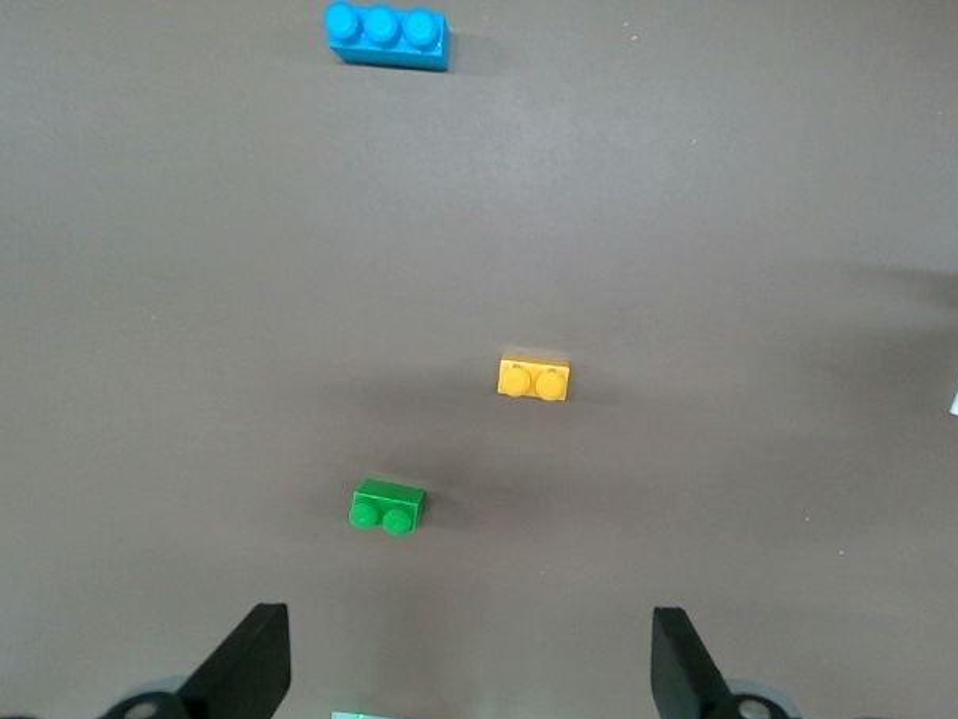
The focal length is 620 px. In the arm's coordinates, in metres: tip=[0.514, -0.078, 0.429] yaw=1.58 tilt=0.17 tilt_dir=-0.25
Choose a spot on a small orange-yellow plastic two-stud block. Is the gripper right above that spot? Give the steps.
Small orange-yellow plastic two-stud block: pixel (527, 376)
Spot straight below the gripper: (520, 339)
Gap right in the image ≈ 0.008 m
Gap up in the image ≈ -0.027 m
Image right, in the arm's axes = (cos(yaw), sin(yaw)) = (cos(1.58), sin(1.58)) = (-0.009, 1.000)
Image up, in the arm's axes = (-sin(yaw), cos(yaw)) = (-1.000, -0.009)
Move = gap right × image right + gap up × image up = 0.008 × (-0.009, 1.000) + (-0.027) × (-1.000, -0.009) = (0.027, 0.008) m
Goal = tip + move = (0.514, -0.078) + (0.027, 0.008) = (0.541, -0.070) m
Length of the move = √(0.027² + 0.008²) = 0.028 m
Lined up (within 0.02 m)? 0.028 ≥ 0.02, so no
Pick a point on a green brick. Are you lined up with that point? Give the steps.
Green brick: pixel (383, 503)
Spot straight below the gripper: (520, 339)
Gap right in the image ≈ -0.134 m
Gap up in the image ≈ -0.152 m
Image right, in the arm's axes = (cos(yaw), sin(yaw)) = (cos(1.58), sin(1.58)) = (-0.009, 1.000)
Image up, in the arm's axes = (-sin(yaw), cos(yaw)) = (-1.000, -0.009)
Move = gap right × image right + gap up × image up = -0.134 × (-0.009, 1.000) + (-0.152) × (-1.000, -0.009) = (0.153, -0.133) m
Goal = tip + move = (0.514, -0.078) + (0.153, -0.133) = (0.667, -0.211) m
Length of the move = √(0.153² + (-0.133)²) = 0.203 m
Lined up (within 0.02 m)? 0.203 ≥ 0.02, so no
